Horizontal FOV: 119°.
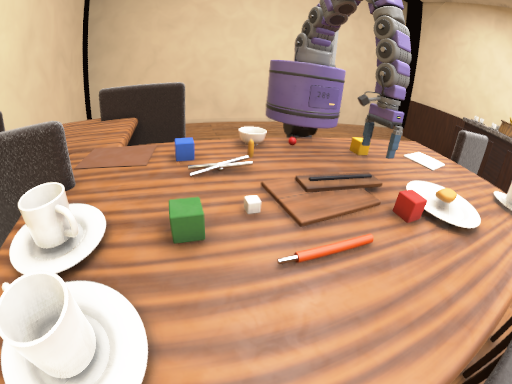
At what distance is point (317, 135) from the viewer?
3.812 m

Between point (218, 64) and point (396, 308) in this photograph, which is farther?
point (218, 64)

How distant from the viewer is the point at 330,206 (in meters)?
0.456

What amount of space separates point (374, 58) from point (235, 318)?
5.728 meters

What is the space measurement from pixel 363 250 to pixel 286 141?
0.549 metres

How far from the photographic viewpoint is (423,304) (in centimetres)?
26.4

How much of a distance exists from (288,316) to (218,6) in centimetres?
422.5

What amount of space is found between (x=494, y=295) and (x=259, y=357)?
40.9 cm

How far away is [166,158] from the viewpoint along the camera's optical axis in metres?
0.633

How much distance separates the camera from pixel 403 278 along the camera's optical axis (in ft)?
1.016

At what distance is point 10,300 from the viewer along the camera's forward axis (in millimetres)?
131

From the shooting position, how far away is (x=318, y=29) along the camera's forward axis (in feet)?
2.631

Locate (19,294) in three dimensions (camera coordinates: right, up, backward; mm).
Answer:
(-228, -99, -144)

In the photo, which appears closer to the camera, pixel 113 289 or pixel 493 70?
pixel 113 289

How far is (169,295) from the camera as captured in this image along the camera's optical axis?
26.8 centimetres

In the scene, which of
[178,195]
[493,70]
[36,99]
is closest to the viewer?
[178,195]

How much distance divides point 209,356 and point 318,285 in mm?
165

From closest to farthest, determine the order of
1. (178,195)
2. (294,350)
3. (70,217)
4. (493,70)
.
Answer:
(294,350) < (70,217) < (178,195) < (493,70)

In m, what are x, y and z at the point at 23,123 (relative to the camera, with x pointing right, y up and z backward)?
(-1.826, 0.538, -1.268)

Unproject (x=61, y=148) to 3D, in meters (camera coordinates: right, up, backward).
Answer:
(-0.416, 0.093, -0.407)

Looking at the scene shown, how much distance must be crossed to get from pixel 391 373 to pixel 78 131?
123.2 centimetres

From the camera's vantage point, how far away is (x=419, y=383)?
16.6 centimetres

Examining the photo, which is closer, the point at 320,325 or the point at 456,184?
the point at 320,325
